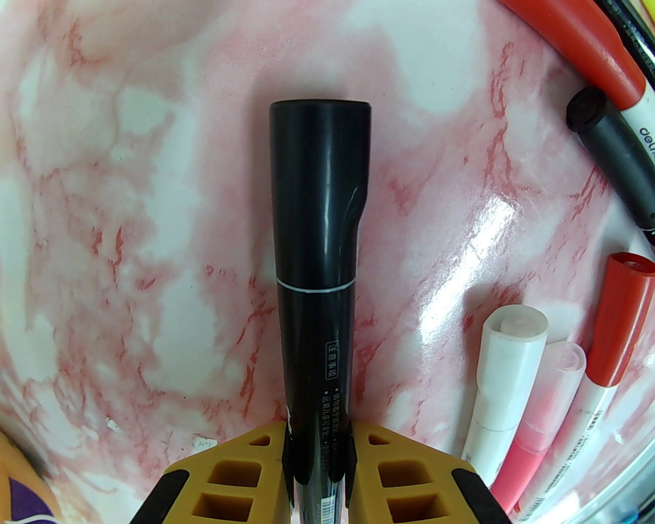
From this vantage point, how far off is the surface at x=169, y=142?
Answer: Depth: 6.2 cm.
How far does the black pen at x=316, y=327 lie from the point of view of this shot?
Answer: It's roughly 6.1 cm from the lens.
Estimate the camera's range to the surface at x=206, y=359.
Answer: 8.2 cm from the camera.
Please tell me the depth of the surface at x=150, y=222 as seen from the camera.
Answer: It's about 6.9 cm away.
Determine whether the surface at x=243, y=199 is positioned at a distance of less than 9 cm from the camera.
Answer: Yep
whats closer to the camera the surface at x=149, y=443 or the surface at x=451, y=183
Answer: The surface at x=451, y=183 is nearer the lens.
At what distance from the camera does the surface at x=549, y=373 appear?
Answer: 7.4 cm, roughly.
